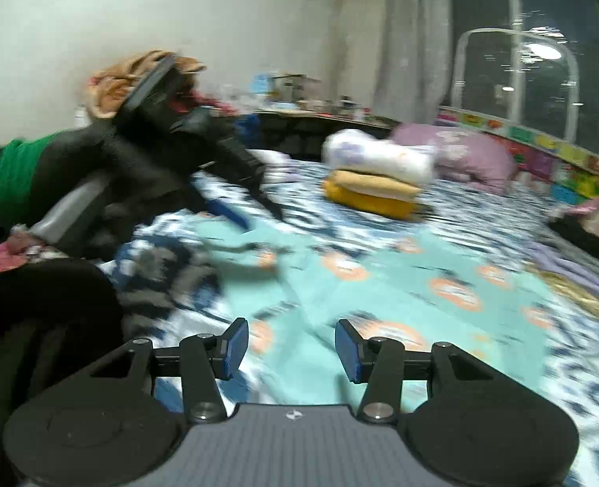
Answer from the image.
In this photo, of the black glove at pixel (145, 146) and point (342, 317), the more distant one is point (342, 317).
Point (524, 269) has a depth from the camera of 385 millimetres.
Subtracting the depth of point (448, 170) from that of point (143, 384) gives -1117 millimetres.
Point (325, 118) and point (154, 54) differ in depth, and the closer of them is point (154, 54).
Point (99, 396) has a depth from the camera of 49 millimetres.
